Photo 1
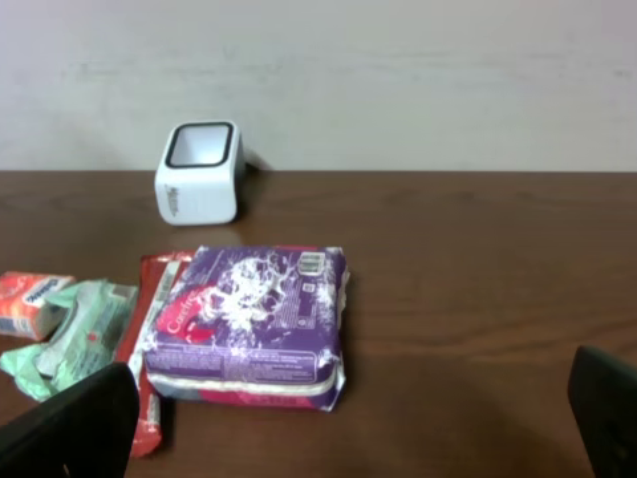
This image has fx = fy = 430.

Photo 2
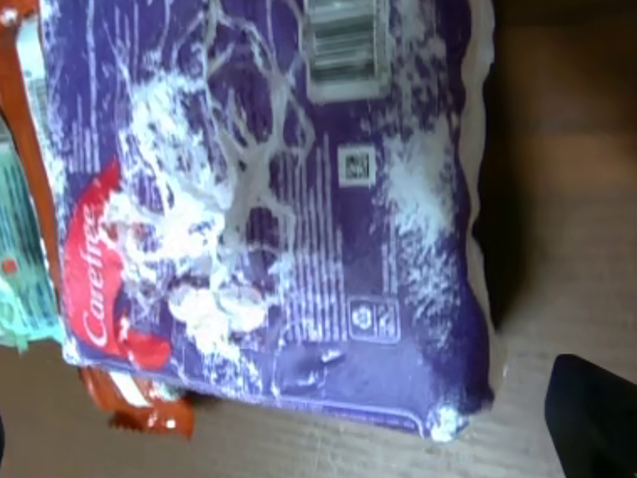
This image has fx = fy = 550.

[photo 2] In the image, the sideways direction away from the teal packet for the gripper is right.
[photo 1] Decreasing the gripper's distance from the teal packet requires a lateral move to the left.
